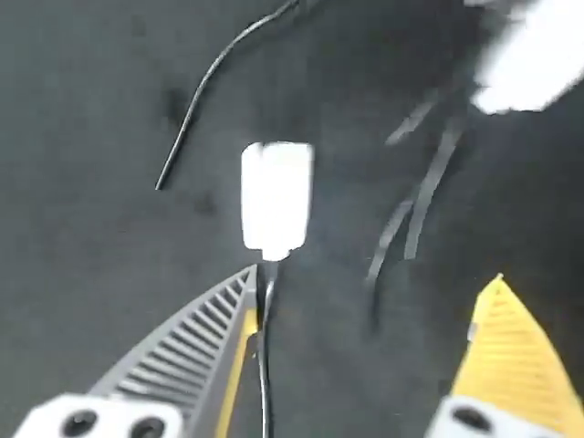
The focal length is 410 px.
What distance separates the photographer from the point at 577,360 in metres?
0.220

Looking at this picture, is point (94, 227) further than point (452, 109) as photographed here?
Yes

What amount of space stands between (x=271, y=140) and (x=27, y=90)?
139mm

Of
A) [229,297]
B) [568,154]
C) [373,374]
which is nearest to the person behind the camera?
[229,297]

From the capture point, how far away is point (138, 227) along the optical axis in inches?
9.72

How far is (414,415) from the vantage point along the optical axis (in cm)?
24.4

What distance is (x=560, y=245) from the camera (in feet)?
0.678

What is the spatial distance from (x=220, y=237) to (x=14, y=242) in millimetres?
135

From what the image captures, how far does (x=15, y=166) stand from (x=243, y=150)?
139 mm

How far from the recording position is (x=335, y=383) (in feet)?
0.819

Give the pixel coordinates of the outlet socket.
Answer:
(275, 196)

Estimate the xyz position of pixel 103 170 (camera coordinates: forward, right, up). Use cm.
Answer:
(23.7, -10.1, 2.5)

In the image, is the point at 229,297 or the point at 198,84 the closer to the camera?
the point at 229,297

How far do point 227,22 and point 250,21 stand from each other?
0.037ft

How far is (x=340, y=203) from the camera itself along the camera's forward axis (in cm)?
22.1

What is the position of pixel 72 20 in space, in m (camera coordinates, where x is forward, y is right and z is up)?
(0.213, -0.108, 0.099)

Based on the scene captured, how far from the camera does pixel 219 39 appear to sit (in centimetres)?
20.4

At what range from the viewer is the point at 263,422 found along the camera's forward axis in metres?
0.262
